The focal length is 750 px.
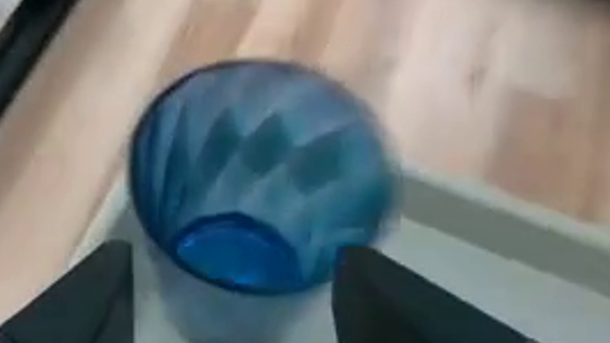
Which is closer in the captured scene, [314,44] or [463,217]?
[463,217]

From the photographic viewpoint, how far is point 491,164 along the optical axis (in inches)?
15.73

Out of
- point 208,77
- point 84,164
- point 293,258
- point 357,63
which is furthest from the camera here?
point 357,63

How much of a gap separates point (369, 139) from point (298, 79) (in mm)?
33

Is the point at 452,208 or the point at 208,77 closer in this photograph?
the point at 208,77

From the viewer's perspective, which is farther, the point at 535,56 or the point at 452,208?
the point at 535,56

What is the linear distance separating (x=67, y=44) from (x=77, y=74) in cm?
2.1

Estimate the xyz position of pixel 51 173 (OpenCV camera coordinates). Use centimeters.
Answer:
(-12.5, 0.1, 35.4)

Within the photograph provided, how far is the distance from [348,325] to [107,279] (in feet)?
0.10

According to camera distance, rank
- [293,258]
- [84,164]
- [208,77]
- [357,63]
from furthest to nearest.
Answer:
[357,63] > [84,164] > [293,258] > [208,77]

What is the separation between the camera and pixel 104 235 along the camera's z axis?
0.33 meters

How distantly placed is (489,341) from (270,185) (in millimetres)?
218

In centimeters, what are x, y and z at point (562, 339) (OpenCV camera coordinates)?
(11.4, 7.5, 36.0)

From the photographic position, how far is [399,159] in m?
0.37

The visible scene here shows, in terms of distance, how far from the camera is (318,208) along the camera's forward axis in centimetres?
28.4

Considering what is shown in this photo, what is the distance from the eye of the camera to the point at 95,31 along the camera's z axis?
1.313 feet

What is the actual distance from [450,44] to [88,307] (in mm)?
380

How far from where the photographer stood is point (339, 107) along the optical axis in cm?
26.7

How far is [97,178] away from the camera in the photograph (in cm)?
35.7

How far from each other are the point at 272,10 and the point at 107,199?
0.511 ft

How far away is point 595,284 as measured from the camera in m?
0.37

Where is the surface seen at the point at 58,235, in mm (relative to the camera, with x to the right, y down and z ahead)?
(-116, 31, 340)

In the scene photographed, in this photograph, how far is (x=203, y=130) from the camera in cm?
27.3
